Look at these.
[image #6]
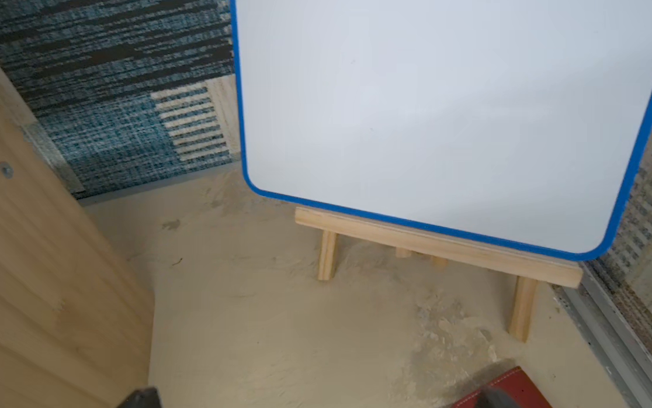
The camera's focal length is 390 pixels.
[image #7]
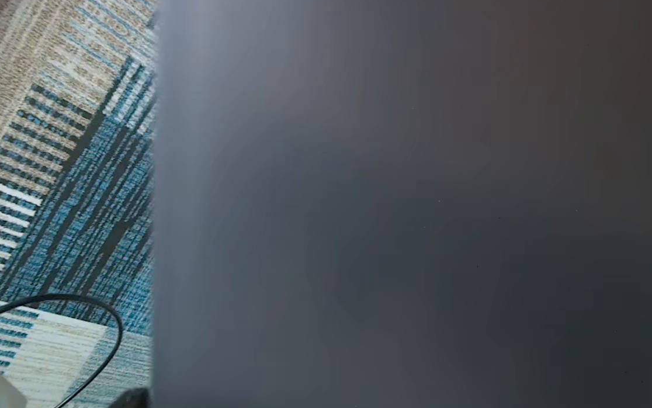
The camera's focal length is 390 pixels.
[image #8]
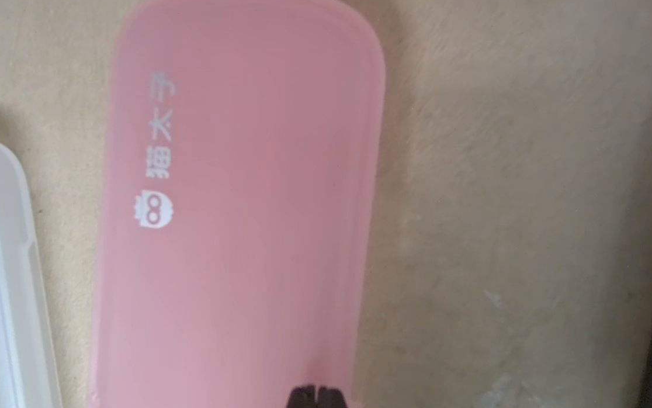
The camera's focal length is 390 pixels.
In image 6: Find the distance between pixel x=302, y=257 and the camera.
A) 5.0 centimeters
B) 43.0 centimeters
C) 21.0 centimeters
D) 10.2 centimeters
B)
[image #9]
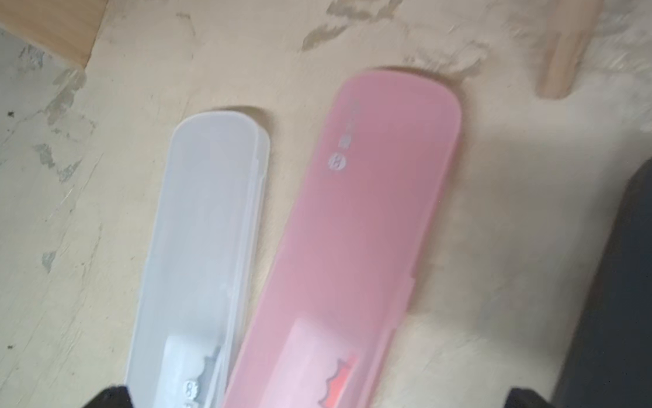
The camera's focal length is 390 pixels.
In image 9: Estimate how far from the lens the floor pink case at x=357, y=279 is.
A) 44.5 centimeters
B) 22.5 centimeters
B)
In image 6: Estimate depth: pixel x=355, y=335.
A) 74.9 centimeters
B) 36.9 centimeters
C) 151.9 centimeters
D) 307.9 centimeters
B)
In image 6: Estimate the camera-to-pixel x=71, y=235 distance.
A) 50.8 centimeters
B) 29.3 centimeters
B)
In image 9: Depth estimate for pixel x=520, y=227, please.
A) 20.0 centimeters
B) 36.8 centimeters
A)
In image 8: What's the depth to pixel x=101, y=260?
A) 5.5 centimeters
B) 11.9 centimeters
B)
